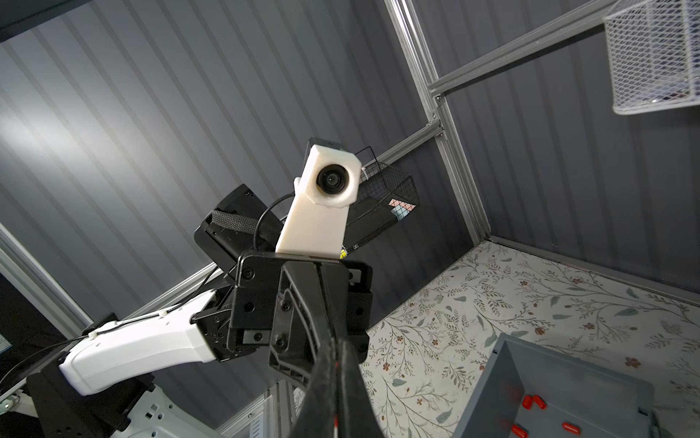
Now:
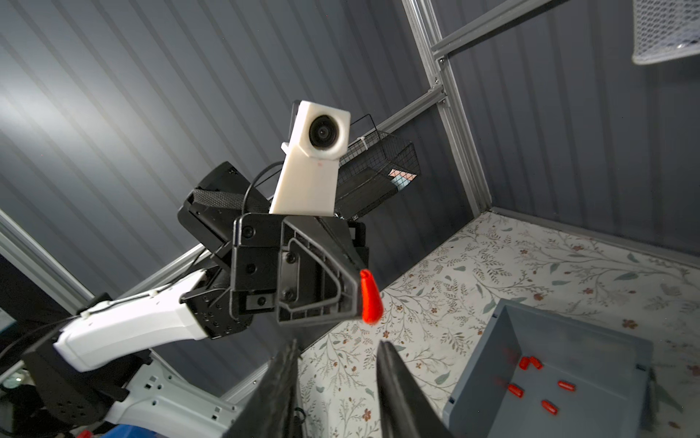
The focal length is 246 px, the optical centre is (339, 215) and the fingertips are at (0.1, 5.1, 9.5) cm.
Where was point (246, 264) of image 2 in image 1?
[244, 303]
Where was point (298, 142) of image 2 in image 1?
[305, 188]
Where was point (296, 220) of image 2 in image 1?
[294, 269]
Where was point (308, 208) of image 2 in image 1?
[314, 249]
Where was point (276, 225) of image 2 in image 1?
[276, 269]
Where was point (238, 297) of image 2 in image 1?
[235, 332]
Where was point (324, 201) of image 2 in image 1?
[330, 244]
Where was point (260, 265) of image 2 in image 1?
[258, 304]
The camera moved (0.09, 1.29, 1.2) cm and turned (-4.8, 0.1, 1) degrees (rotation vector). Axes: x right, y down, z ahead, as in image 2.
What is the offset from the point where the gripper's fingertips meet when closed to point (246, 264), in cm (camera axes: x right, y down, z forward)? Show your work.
Same point in image 1: (244, 303)
Lens distortion: small, but non-square pixels can throw off triangulation
Depth by eye ~ 15.2 cm
Right of the camera ~ -5.8 cm
Down from the camera ~ 2.8 cm
Offset = (right, down, depth) - fingertips = (-5.8, 2.8, 15.2) - (0.1, 5.1, 9.5) = (-5.9, -2.3, 5.7) cm
Would closing now pinch that exact spot? no
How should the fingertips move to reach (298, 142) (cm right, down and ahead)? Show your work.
Same point in image 1: (305, 188)
Lens distortion: small, but non-square pixels can throw off triangulation
Depth by eye ~ 15.4 cm
Right of the camera ~ -2.6 cm
Down from the camera ~ -4.2 cm
Offset = (right, down, depth) - fingertips = (-2.6, -4.2, 15.4) - (0.1, 5.1, 9.5) = (-2.7, -9.3, 5.9) cm
Would closing now pinch that exact spot? no
